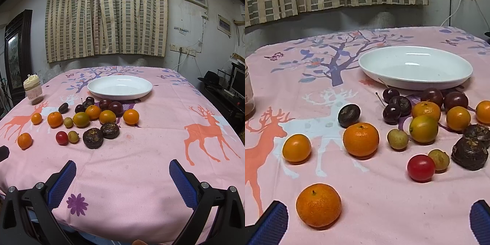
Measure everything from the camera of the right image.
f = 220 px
From the white dish at <415, 66>, how far is the yellow-green citrus at <423, 128>? (in millimeters)
292 mm
From the small yellowish fruit at <439, 159>, how far is the lone orange mandarin at <318, 205>? (in millimeters)
142 mm
From the bigger mandarin at <361, 139>, how far is the dark round fruit at <349, 115>? (in millimeters)
71 mm
